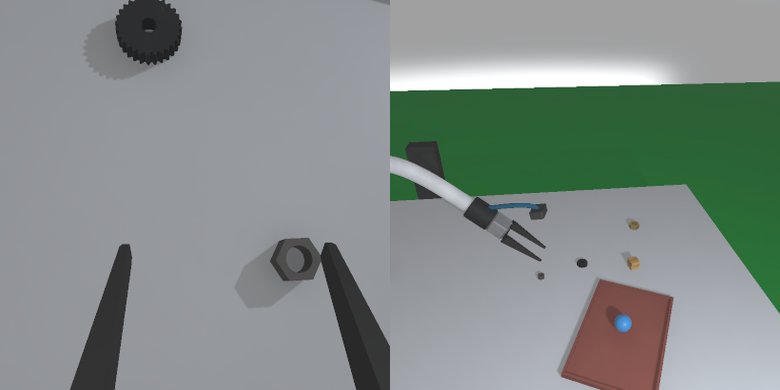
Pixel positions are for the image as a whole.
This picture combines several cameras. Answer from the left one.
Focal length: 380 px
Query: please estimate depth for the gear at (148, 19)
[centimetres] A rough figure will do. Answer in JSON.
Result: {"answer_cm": 20}
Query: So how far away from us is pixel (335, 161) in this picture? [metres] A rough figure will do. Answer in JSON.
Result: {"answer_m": 0.20}
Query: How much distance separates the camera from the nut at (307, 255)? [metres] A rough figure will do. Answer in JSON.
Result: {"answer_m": 0.18}
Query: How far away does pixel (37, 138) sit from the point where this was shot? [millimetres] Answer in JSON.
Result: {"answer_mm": 185}
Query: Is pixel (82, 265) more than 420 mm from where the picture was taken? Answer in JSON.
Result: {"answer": false}
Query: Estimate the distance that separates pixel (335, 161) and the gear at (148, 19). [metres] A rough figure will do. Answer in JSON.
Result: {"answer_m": 0.12}
